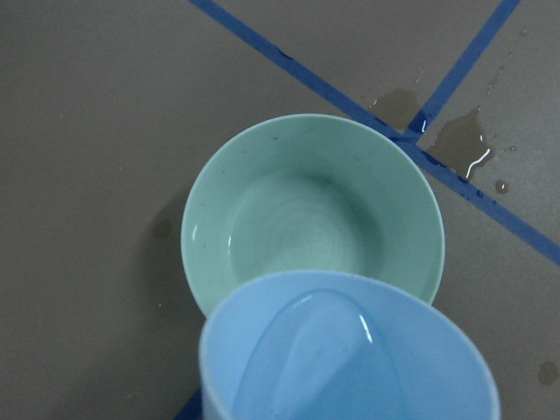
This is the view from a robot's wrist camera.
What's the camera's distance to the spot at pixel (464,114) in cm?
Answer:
Around 24.9 centimeters
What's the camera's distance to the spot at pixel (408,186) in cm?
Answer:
Around 19.8 centimeters
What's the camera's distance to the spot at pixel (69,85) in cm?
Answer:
Around 25.4 centimeters
